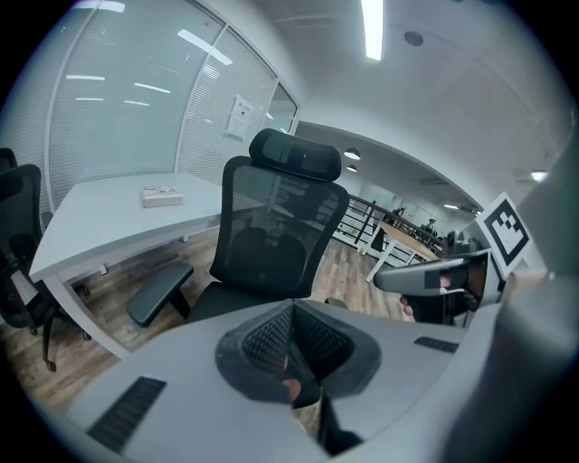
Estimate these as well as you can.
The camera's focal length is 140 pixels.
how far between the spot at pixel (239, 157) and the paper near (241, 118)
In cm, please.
142.6 centimeters
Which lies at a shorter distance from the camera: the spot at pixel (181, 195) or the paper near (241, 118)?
The spot at pixel (181, 195)
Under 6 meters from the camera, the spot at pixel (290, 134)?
Yes
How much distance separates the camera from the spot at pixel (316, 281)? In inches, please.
57.8 inches
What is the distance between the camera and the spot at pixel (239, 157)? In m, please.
0.479 meters
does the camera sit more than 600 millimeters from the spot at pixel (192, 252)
Yes
